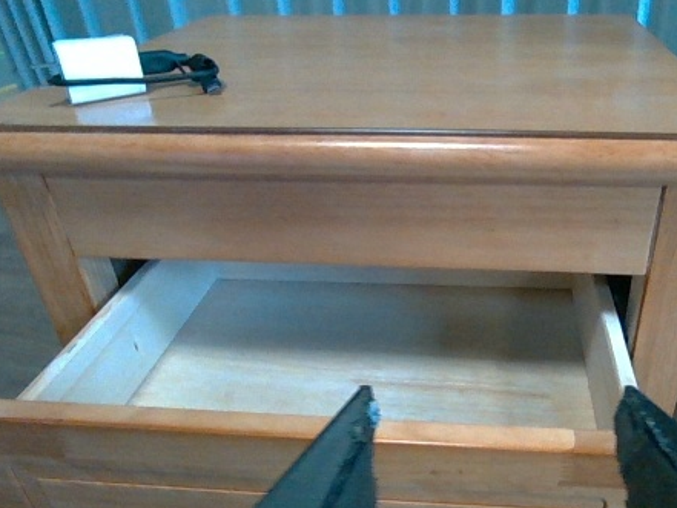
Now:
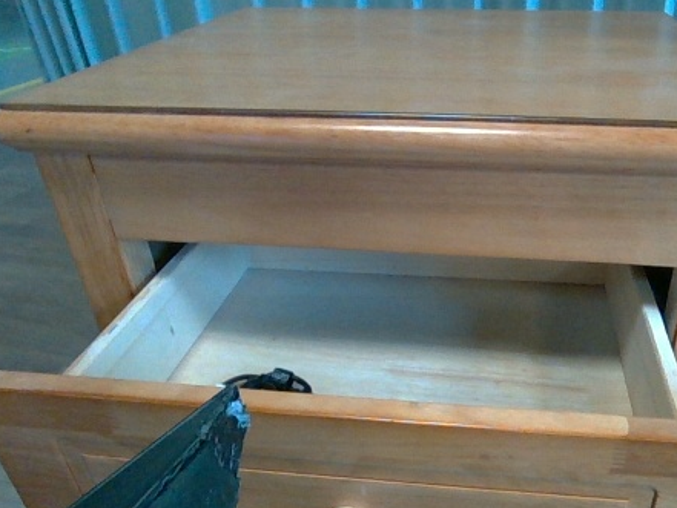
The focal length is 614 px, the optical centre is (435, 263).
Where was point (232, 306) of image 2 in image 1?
[199, 318]
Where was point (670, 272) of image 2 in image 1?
[628, 278]
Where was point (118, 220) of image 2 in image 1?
[76, 238]
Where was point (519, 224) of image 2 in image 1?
[476, 236]
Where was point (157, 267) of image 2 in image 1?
[119, 283]
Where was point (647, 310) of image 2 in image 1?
[606, 317]
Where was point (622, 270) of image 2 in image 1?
[584, 277]
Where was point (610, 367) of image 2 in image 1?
[574, 373]
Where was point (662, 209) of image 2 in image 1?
[615, 219]
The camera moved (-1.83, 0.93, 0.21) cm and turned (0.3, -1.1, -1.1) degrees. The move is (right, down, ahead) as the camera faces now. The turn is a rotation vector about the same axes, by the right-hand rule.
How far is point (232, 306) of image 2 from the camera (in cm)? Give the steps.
In image 1: (199, 318)
Lens distortion: small
Without the rotation = (199, 318) rotated by (-0.3, 1.1, 1.1) degrees = (211, 316)
Parallax in x = 211 - 232 = -21 px
Pixels from centre = 211 - 435 = -224 px
Depth = (focal length * move right - pixels from centre * move ahead) / parallax = (614 * (-1.83) - (-224) * 0.21) / (-21) = (-1123.62 - (-47.04)) / (-21) = -1076.58 / (-21) = 51.3 cm
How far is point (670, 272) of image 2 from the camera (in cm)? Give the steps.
In image 1: (628, 278)
Lens distortion: small
Without the rotation = (628, 278) rotated by (-0.3, 1.1, 1.1) degrees = (641, 285)
Parallax in x = 641 - 670 = -29 px
Pixels from centre = 641 - 435 = 206 px
Depth = (focal length * move right - pixels from centre * move ahead) / parallax = (614 * (-1.83) - 206 * 0.21) / (-29) = (-1123.62 - 43.26) / (-29) = -1166.88 / (-29) = 40.2 cm
